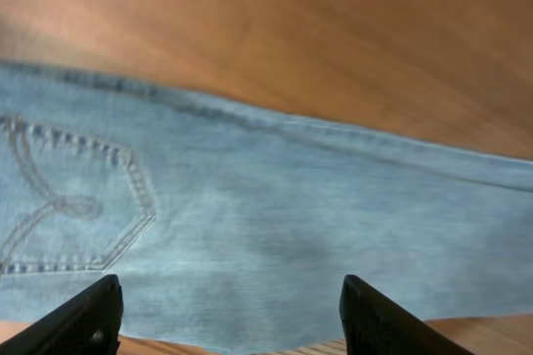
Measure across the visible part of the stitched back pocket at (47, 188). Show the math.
True span: about 12.8 cm
Edges: (47, 125), (47, 271)
Apparent span = 271 - 125 = 146 px
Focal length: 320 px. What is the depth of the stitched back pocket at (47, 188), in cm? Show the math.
Distance from the camera = focal length * true span / apparent span = 320 * 12.8 / 146 = 28.1 cm
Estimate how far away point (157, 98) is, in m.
0.285
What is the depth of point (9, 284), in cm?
27.5
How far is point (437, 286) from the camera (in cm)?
37.3
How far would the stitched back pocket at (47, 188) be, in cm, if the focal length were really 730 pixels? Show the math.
Distance from the camera = focal length * true span / apparent span = 730 * 12.8 / 146 = 64.0 cm
